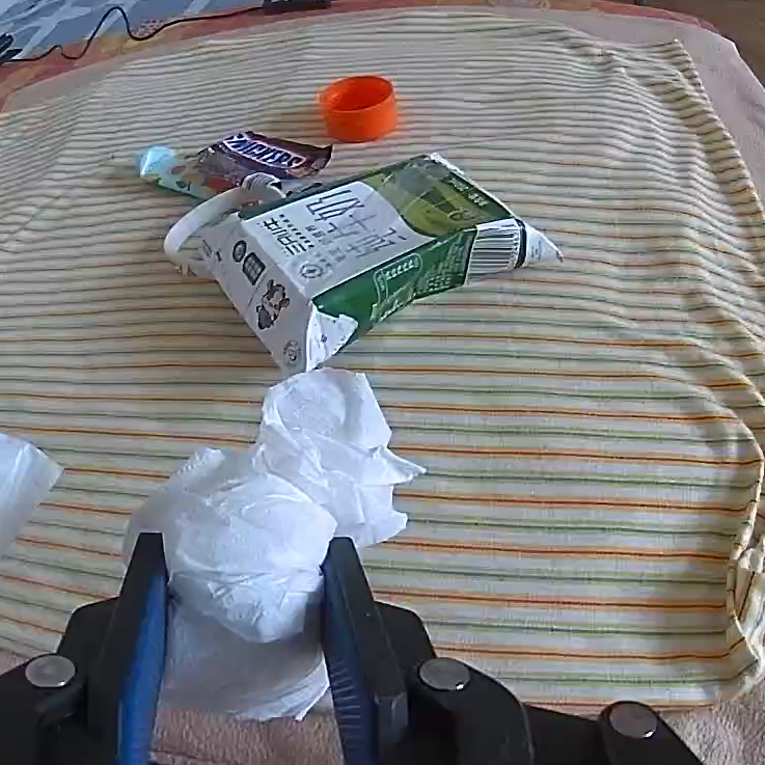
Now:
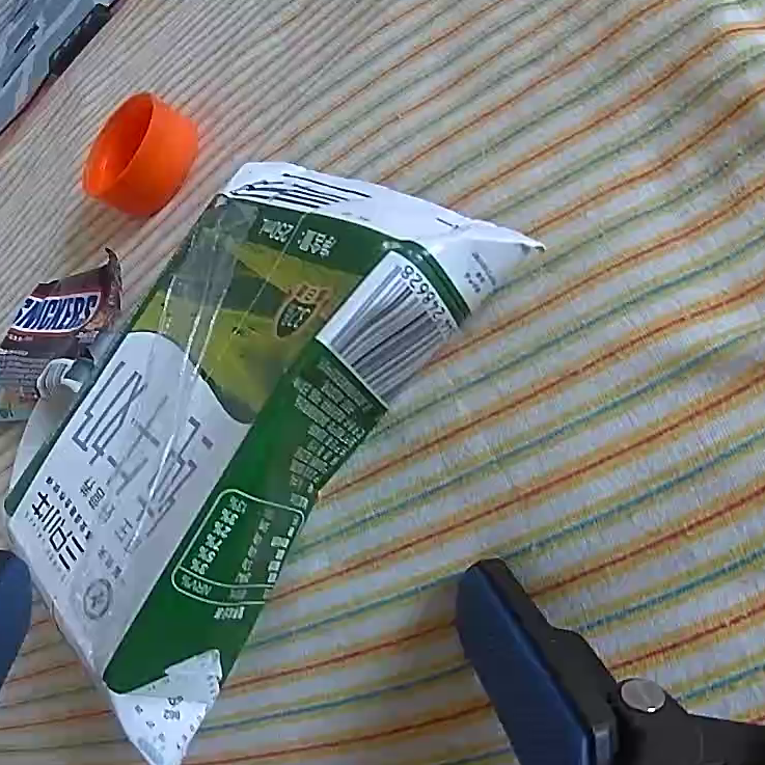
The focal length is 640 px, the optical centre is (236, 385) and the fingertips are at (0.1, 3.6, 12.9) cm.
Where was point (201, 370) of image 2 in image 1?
[401, 215]
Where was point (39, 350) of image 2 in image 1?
[248, 163]
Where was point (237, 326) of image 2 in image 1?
[426, 208]
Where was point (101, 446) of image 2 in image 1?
[325, 216]
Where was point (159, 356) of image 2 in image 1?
[374, 198]
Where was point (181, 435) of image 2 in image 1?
[383, 231]
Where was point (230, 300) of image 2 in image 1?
[426, 198]
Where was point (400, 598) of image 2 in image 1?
[443, 353]
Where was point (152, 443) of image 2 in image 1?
[362, 227]
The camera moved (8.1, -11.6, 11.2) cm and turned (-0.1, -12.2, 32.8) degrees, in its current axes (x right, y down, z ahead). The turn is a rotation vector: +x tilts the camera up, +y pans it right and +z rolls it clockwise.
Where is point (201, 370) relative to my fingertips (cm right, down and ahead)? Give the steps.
Match in image 1: (401, 215)
Lens distortion: too large to triangulate
Depth by eye ≈ 14.0 cm
Right of the camera = (x - centre x) * depth / focal length = (201 - 236) * 14.0 / 640 = -0.8 cm
Down from the camera = (y - centre y) * depth / focal length = (370 - 385) * 14.0 / 640 = -0.3 cm
From the fingertips = (right, down, depth) - fingertips = (-0.8, -0.3, 14.0) - (0.1, 3.6, 12.9) = (-0.9, -3.9, 1.1) cm
Between the fingers? no
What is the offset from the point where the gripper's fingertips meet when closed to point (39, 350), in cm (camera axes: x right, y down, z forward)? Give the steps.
Match in image 1: (248, 163)
Lens distortion: small
Corrected for the turn = (248, 163) rotated by (0.1, 12.2, -32.8) degrees = (254, 152)
Shift in x = 254 - 39 = 215 px
Pixels from centre = 254 - 236 = 18 px
Depth = (focal length * move right - pixels from centre * move ahead) / shift = (640 * 8.1 - 18 * 11.2) / 215 = (5184 - 201.6) / 215 = 4982.4 / 215 = 23.2 cm
Right of the camera ≈ -7.4 cm
Down from the camera ≈ -1.3 cm
From the fingertips = (right, down, depth) - fingertips = (-7.4, -1.3, 23.2) - (0.1, 3.6, 12.9) = (-7.5, -4.9, 10.3) cm
Between the fingers? no
